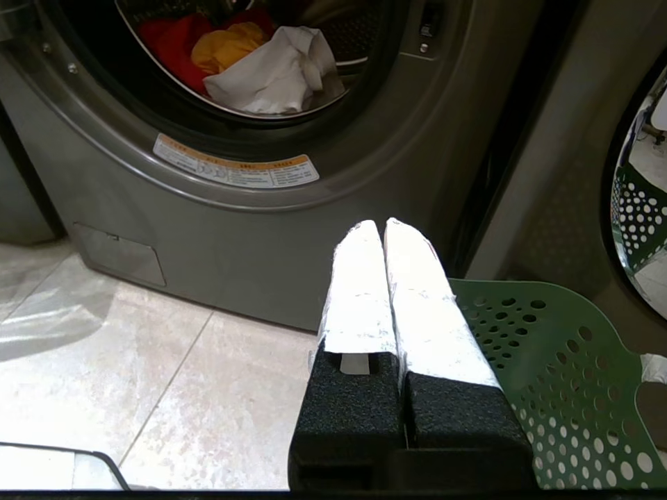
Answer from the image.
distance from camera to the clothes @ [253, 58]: 67 centimeters.
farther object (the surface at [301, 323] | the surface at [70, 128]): The surface at [301, 323].
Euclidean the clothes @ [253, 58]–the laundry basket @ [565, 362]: 61 centimeters.
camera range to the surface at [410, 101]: 50 centimeters.
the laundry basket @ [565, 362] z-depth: 59 centimeters.
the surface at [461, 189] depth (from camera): 56 centimeters.
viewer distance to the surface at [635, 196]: 44 centimeters.
